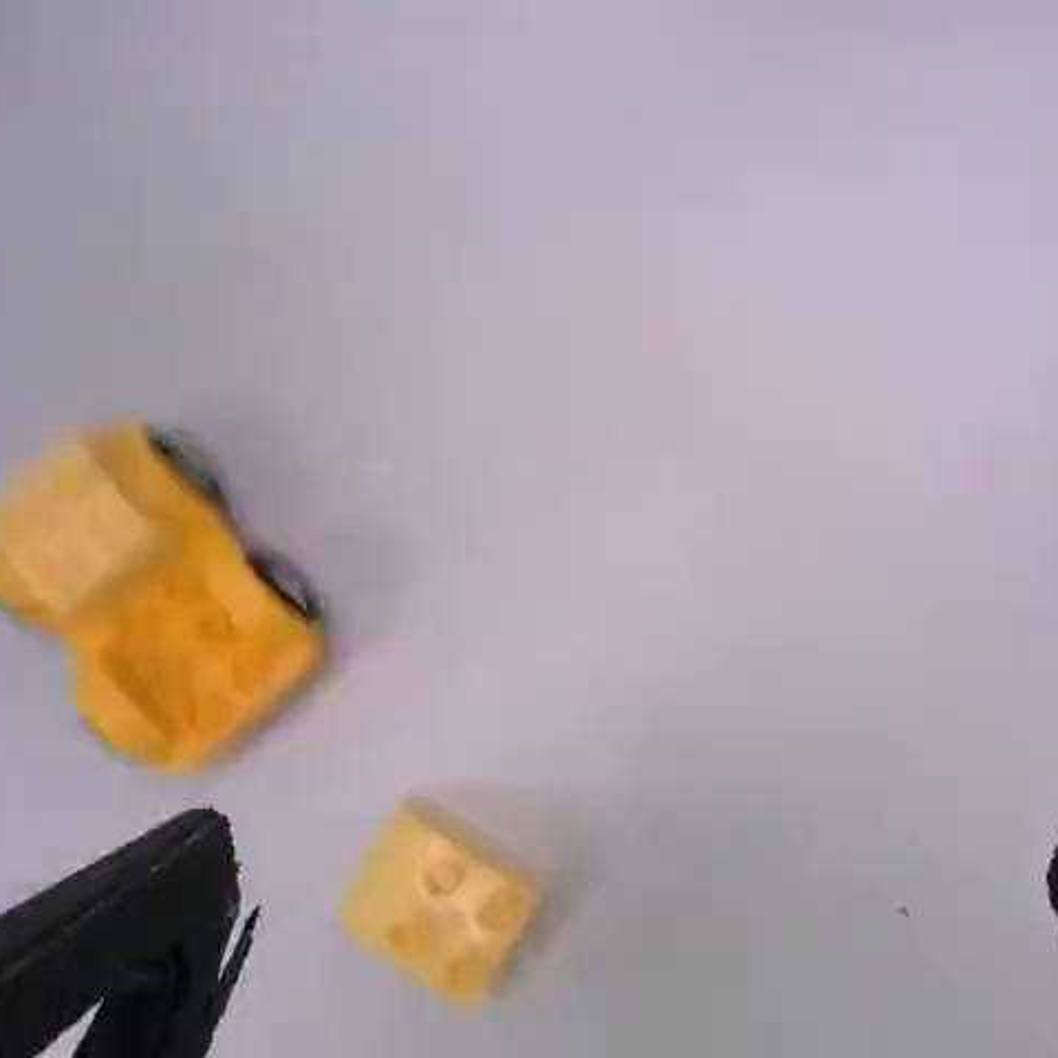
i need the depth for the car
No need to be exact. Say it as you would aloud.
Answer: twenty-three centimetres
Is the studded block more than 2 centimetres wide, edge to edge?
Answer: yes
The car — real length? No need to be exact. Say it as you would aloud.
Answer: nine centimetres
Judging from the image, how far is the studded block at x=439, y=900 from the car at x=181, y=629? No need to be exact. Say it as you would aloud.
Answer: ten centimetres
